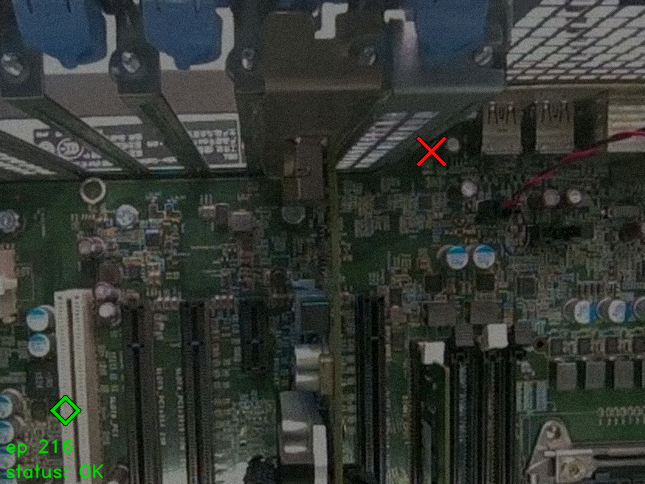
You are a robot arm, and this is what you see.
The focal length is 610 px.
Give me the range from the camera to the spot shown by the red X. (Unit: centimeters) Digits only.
22.1
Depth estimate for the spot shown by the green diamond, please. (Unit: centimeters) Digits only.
19.6
